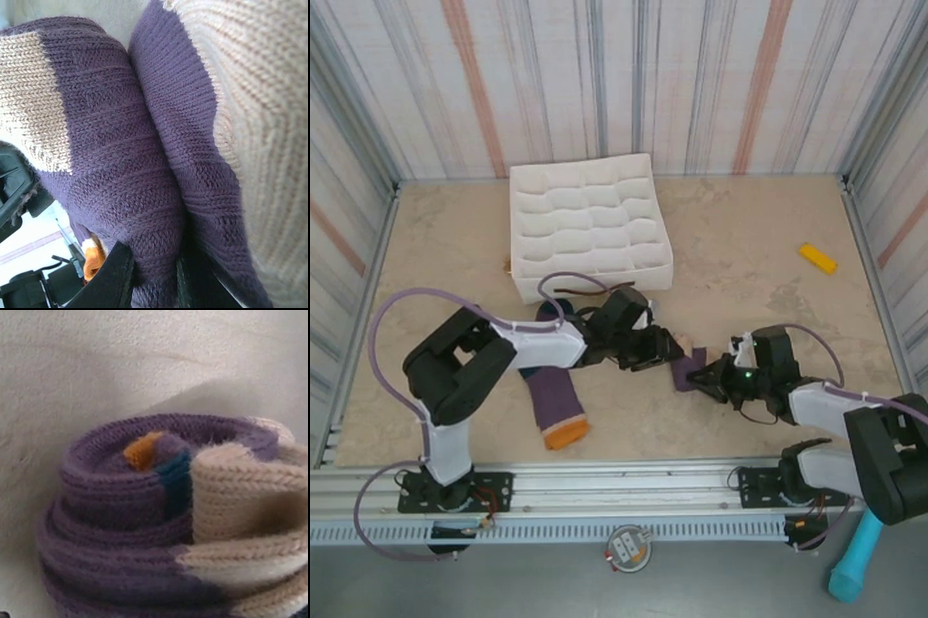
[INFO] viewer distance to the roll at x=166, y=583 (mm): 79
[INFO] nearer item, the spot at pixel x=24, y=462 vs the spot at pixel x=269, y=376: spot at pixel x=24, y=462
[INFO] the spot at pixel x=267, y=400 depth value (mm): 187
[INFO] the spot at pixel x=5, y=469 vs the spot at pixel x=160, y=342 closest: spot at pixel x=5, y=469
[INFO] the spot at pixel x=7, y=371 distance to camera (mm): 98
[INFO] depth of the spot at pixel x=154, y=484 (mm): 83
